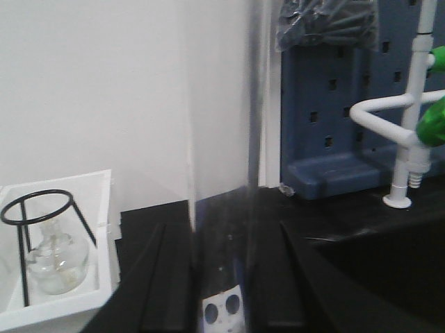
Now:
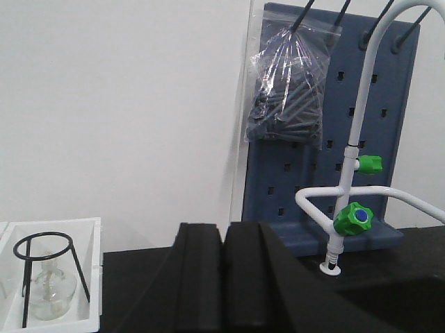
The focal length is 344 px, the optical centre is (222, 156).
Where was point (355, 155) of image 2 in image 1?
[429, 47]
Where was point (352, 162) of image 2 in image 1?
[425, 58]
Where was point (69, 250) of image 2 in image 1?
[73, 209]
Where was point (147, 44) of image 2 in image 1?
out of view
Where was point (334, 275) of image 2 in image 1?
[404, 208]
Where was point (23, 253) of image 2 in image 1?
[16, 218]
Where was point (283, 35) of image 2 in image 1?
out of view
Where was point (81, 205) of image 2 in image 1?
[88, 159]
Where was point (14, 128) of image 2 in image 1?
out of view
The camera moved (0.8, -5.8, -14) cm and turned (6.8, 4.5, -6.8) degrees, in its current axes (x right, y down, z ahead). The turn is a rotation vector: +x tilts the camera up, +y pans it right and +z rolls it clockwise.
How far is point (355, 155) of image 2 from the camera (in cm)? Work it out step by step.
In image 1: (429, 47)
Lens distortion: small
With the camera's turn undone = (429, 47) rotated by (-6.8, -4.5, 6.8) degrees = (397, 116)
Parallax in x = 397 - 355 = 42 px
Pixels from centre = 397 - 222 = 175 px
Depth = (focal length × move right - pixels from centre × move ahead) / parallax = (344 × 0.8 - 175 × (-14)) / 42 = (275.2 - (-2450)) / 42 = 2725.2 / 42 = 64.9 cm
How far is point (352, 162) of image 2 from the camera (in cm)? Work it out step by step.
In image 1: (425, 58)
Lens distortion: small
With the camera's turn undone = (425, 58) rotated by (-6.8, -4.5, 6.8) degrees = (393, 125)
Parallax in x = 393 - 352 = 41 px
Pixels from centre = 393 - 222 = 171 px
Depth = (focal length × move right - pixels from centre × move ahead) / parallax = (344 × 0.8 - 171 × (-14)) / 41 = (275.2 - (-2394)) / 41 = 2669.2 / 41 = 65.1 cm
